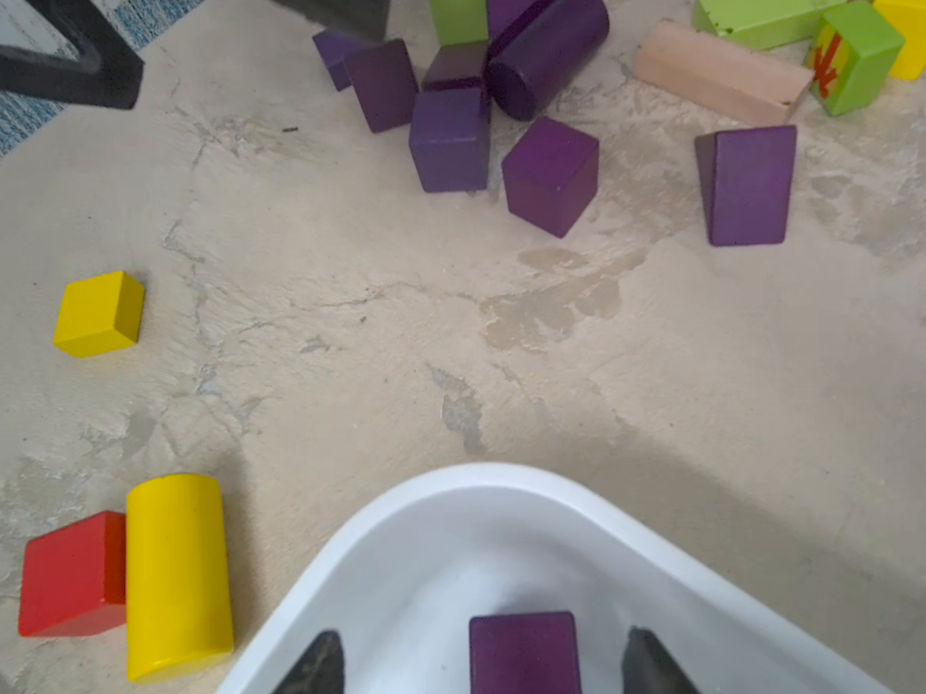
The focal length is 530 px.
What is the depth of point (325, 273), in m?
0.243
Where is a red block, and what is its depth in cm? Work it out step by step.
Pixel: (73, 575)
Edge pixels: (22, 574), (125, 574)
Size in pixels = 125 - 22 = 103 px
Actual size ≈ 3.4 cm
Depth = focal length * actual size / size in pixels = 530 * 3.4 / 103 = 17.5 cm
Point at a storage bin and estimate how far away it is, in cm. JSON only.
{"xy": [677, 578], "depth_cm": 11.2}
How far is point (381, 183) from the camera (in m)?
0.260
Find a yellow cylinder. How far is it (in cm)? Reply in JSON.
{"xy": [177, 575], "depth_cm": 17.0}
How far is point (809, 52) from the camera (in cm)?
23.4
